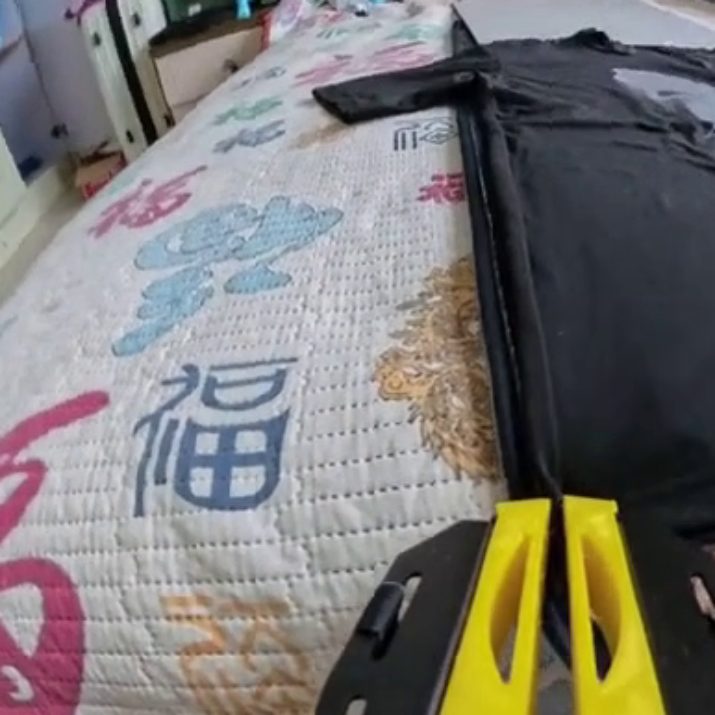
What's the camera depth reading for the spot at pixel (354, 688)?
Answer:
72 mm
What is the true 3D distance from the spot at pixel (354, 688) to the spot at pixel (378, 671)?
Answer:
5 mm
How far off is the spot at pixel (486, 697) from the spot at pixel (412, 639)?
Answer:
18 mm
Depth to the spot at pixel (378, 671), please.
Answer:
74 mm
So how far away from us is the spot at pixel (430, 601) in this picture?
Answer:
87 mm
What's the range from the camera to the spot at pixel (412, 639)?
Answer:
79 mm
